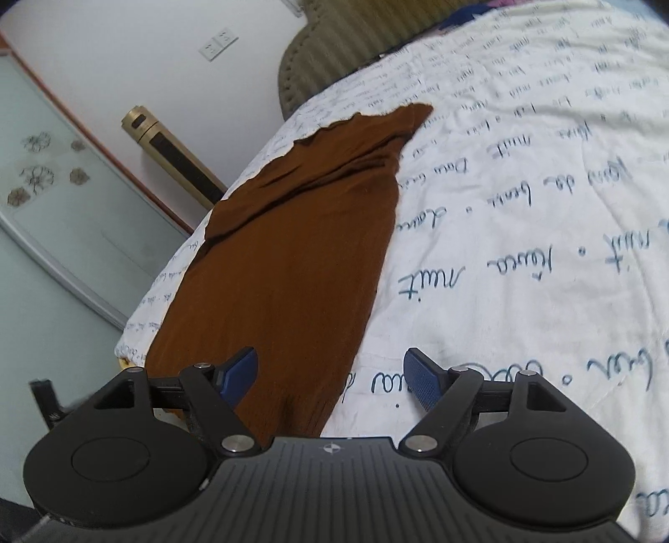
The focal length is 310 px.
Work out how far the point at column 201, row 213 is from the camera's viewpoint. No need to be exact. Write numbers in words. -> one hundred forty-five centimetres
the depth at the point at column 408, row 235? No need to be exact. Write numbers in words. -> twenty-four centimetres
How far does the camera sit from the point at column 461, row 174? No need to be exact. Write numbers in words. -> twenty-four centimetres
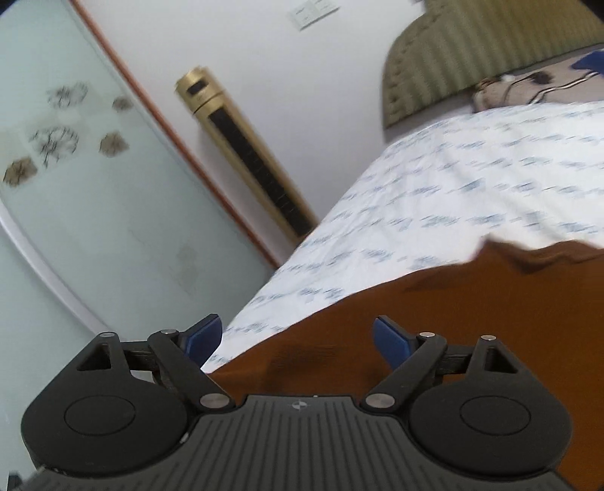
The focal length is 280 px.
Work out how far the point at column 122, row 203 is from the camera's viewpoint. No need to be exact. Write numbers in words. -> sixty-seven centimetres
the depth at the point at column 285, row 289? No need to be exact. Write numbers in words. -> forty-one centimetres
How far does the camera sit from the point at column 411, row 52? No need to be exact. Write numbers in words. -> seventy-three centimetres
